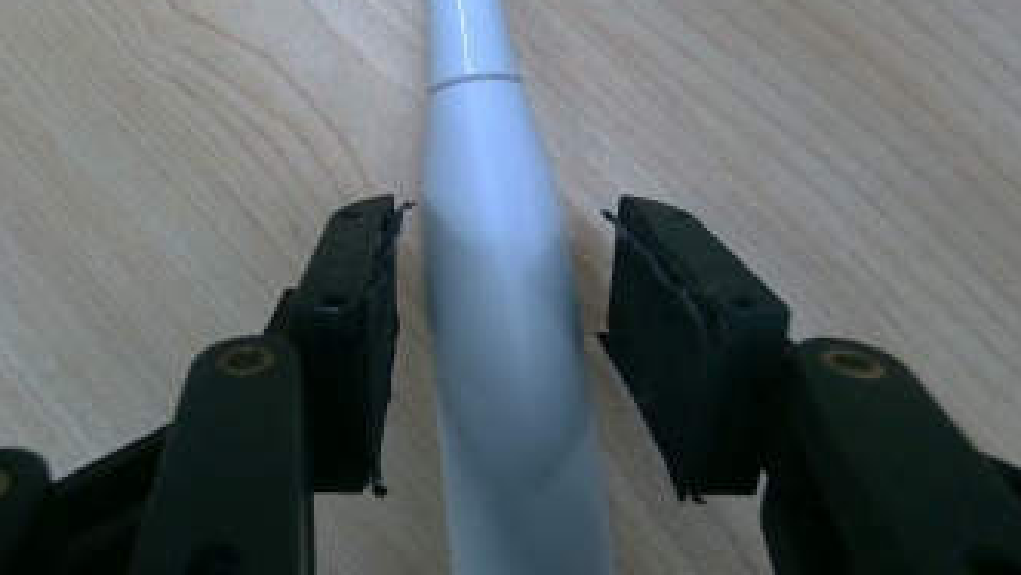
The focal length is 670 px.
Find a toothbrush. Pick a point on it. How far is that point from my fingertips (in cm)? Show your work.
Where the fingertips would meet: pixel (500, 244), depth ≈ 11.2 cm
Toothbrush: pixel (518, 444), depth ≈ 8.2 cm
Ahead = object depth − fingertip depth = 8.2 − 11.2 = -3.0 cm
Right of the fingertips ≈ 0.0 cm
Down from the fingertips ≈ 2.3 cm
Distance = √(ahead² + right² + down²) = √((-3.0)² + 0.0² + 2.3²) = 3.8 cm
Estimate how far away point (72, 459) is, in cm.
11.8
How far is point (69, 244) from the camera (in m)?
0.122
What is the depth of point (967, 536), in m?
0.046
